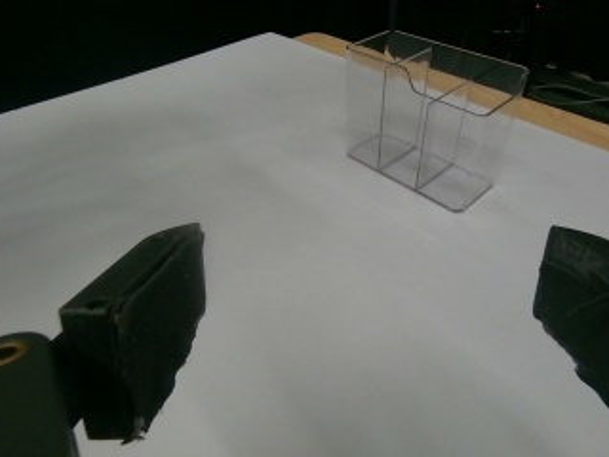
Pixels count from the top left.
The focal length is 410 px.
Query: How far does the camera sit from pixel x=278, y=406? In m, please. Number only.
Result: 0.222
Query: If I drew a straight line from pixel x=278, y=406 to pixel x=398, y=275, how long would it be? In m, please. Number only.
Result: 0.118
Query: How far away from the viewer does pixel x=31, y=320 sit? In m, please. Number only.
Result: 0.273
